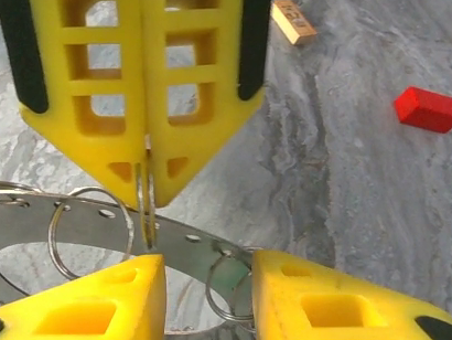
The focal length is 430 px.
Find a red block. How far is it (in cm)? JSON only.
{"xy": [420, 108], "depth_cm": 43.8}
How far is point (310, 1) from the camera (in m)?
0.547
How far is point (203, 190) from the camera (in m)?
0.330
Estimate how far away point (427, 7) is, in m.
0.646
